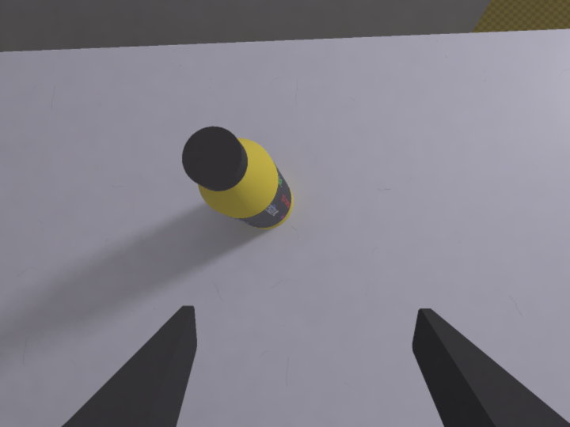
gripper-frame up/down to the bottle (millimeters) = 27 up
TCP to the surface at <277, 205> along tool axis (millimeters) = 141
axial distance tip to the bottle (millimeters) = 80
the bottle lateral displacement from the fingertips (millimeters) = 29 to the left
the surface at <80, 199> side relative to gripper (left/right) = left
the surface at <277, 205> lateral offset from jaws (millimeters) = 10 to the left
